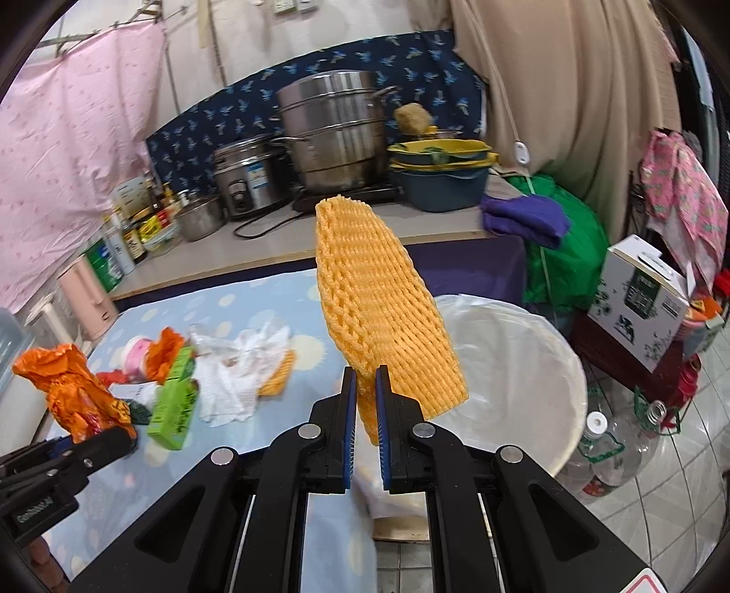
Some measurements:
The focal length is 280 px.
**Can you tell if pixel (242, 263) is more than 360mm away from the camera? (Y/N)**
Y

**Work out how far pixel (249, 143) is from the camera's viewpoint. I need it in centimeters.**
I'd estimate 71.0cm.

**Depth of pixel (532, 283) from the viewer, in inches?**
25.3in, roughly.

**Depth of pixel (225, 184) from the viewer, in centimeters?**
75.2cm from the camera.

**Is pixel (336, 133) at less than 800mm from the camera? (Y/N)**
Y

